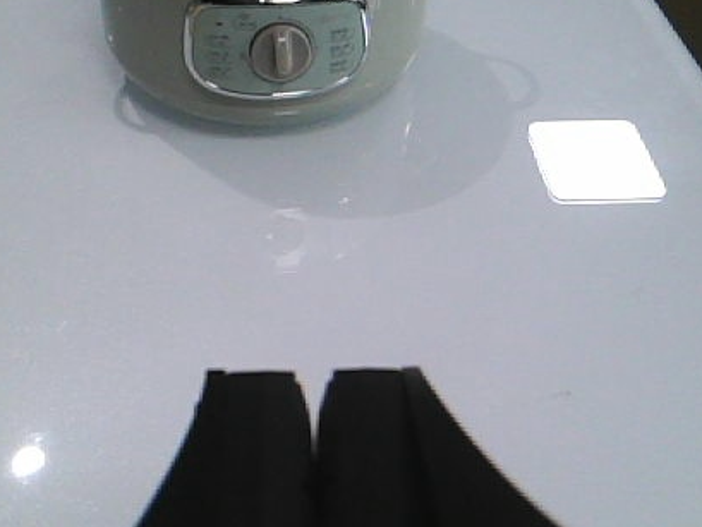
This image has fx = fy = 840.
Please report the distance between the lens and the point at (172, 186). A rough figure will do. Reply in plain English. The depth is 57 cm.
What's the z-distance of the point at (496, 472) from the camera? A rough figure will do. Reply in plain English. 9 cm.
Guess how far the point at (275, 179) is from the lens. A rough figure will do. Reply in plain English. It's roughly 58 cm from the lens.
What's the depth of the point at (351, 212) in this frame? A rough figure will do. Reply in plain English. Roughly 56 cm from the viewpoint.
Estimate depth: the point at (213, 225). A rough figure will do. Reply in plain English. 54 cm, roughly.
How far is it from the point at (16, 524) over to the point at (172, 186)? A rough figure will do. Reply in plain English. Close to 24 cm.
